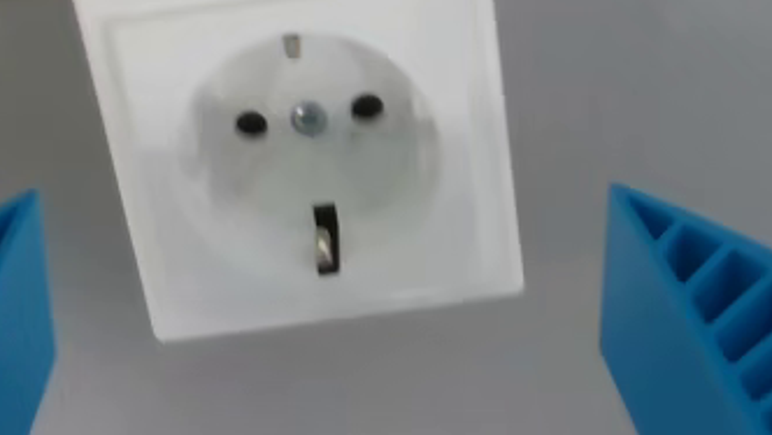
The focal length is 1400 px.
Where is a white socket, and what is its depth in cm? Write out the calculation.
Pixel: (291, 38)
Edges: (107, 133), (498, 72)
Span in pixels = √((498 - 107)² + (133 - 72)²) = 396 px
Physical span ≈ 6.0 cm
Distance = focal length · physical span / span in pixels = 1400 · 6.0 / 396 = 21.2 cm
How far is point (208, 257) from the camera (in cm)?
22.1
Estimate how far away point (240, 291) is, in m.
0.223
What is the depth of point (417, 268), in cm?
22.1
